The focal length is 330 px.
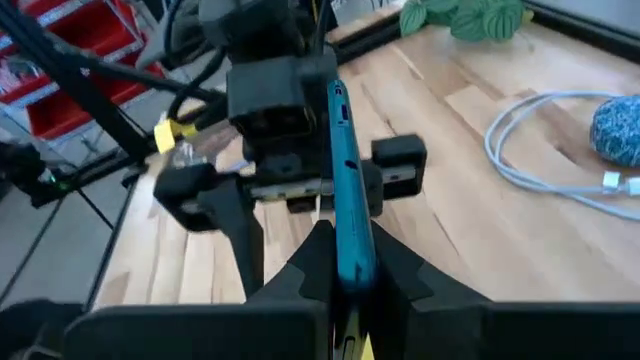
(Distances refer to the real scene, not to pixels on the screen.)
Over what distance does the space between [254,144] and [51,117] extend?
3288 mm

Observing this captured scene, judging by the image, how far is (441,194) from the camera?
338 millimetres

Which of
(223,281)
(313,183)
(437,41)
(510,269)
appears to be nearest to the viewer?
(313,183)

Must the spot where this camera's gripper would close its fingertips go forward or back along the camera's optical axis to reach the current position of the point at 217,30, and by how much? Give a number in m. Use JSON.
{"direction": "forward", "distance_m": 0.065}

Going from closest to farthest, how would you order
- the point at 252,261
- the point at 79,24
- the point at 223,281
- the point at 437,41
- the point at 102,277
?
the point at 252,261, the point at 223,281, the point at 102,277, the point at 437,41, the point at 79,24

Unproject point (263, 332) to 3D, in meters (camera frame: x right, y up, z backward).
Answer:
(-0.006, -0.016, -0.035)

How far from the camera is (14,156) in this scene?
655mm

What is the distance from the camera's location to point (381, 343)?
76mm

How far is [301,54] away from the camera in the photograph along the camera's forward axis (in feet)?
0.626

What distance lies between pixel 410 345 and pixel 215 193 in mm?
171

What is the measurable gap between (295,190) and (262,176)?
0.024m

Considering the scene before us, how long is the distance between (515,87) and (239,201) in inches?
14.96

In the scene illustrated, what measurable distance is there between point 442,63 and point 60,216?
3102 mm

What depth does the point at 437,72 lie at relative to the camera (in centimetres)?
48.4

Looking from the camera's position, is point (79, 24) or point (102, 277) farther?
point (79, 24)

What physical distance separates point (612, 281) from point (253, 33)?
0.297m

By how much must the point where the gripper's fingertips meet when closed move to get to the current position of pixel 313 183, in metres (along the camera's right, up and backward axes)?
(-0.013, 0.019, -0.109)

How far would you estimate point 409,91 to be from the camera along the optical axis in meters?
0.479

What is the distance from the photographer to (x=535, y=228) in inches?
10.91

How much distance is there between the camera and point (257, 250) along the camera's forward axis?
0.195 metres

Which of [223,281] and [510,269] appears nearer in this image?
[510,269]

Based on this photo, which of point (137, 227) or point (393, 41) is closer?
point (137, 227)

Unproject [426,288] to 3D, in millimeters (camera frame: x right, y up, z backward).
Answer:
(21, -20, -62)

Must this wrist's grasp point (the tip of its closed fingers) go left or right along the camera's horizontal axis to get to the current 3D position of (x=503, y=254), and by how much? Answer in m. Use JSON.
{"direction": "right", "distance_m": 0.147}

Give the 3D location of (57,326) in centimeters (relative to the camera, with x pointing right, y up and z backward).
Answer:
(-31.3, -17.2, -38.7)

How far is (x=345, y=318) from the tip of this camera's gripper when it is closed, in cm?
3.6

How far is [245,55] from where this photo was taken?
188 millimetres
